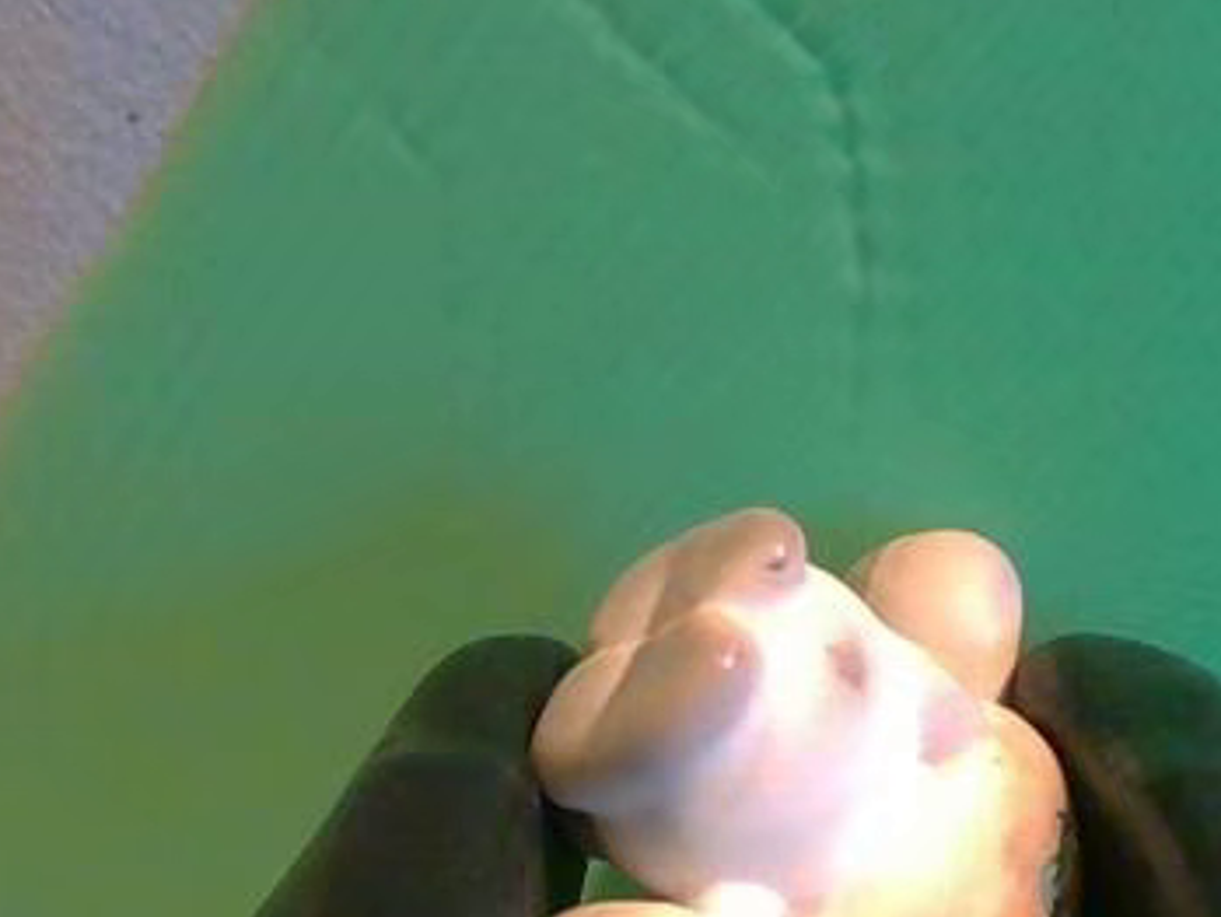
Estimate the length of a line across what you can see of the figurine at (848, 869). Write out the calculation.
Physical size ≈ 2.5 cm
Endpoints: (624, 869), (1065, 869)
Size in pixels = 1065 - 624 = 441 px
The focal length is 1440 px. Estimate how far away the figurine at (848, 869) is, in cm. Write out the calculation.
Distance from the camera = focal length · physical size / size in pixels = 1440 · 2.5 / 441 = 8.2 cm
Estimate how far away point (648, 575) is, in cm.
9.0
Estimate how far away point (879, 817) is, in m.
0.079
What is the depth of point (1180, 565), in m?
0.098
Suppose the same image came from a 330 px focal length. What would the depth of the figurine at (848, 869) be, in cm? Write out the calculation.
Distance from the camera = focal length · physical size / size in pixels = 330 · 2.5 / 441 = 1.9 cm
